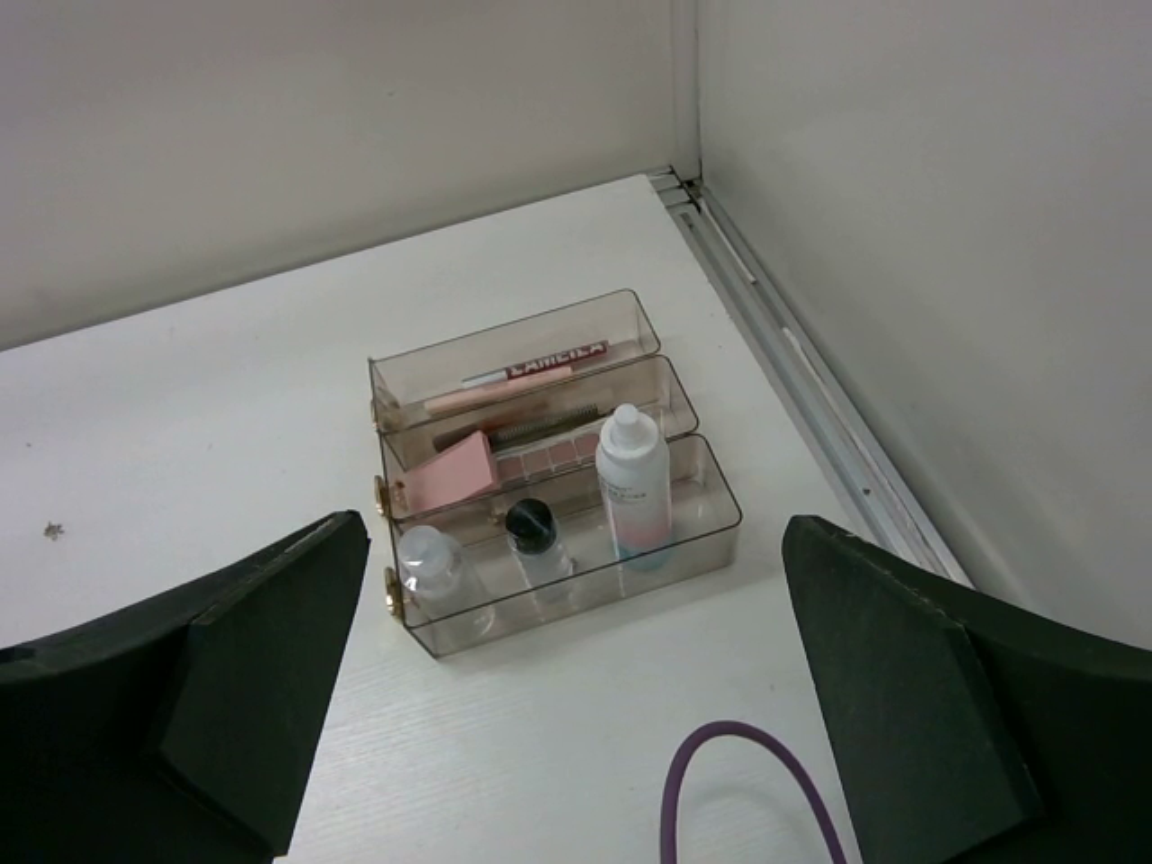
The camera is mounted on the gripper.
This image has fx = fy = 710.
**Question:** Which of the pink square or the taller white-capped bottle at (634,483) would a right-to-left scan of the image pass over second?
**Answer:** The pink square.

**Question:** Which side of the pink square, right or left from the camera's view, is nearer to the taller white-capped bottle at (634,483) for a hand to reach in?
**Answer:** Right.

